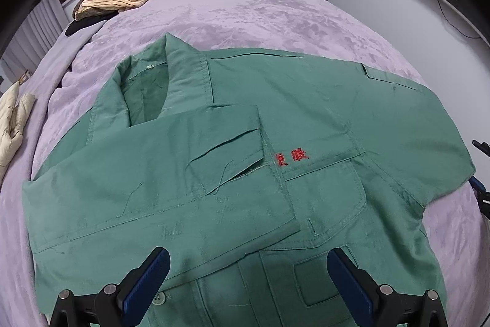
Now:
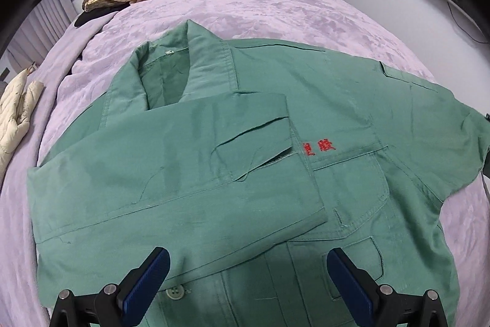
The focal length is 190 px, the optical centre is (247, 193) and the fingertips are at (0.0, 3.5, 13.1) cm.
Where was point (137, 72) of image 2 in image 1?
[119, 88]
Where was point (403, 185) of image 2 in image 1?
[381, 191]
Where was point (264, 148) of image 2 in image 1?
[235, 161]
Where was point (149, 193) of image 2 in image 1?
[131, 207]
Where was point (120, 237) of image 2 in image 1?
[108, 248]
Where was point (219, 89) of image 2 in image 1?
[196, 103]
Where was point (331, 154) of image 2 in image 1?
[304, 163]
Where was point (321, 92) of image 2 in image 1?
[297, 100]
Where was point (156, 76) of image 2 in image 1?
[137, 91]
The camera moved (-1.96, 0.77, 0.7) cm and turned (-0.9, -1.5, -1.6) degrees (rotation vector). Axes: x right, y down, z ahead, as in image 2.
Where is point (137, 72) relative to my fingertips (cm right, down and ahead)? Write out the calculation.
Same point in image 1: (119, 88)
Lens distortion: too large to triangulate
Depth ≈ 17.3 cm
Right of the camera ≈ -13.8 cm
Down from the camera ≈ -15.3 cm
Offset = (right, down, depth) - fingertips = (-13.8, -15.3, 17.3) - (0.0, 3.5, 13.1) = (-13.8, -18.8, 4.2) cm
Between the fingers? no
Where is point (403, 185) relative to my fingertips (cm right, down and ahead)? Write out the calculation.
Same point in image 1: (381, 191)
Lens distortion: too large to triangulate
Depth ≈ 14.0 cm
Right of the camera ≈ 15.5 cm
Down from the camera ≈ -0.8 cm
Offset = (right, down, depth) - fingertips = (15.5, -0.8, 14.0) - (0.0, 3.5, 13.1) = (15.5, -4.3, 0.9) cm
Between the fingers? no
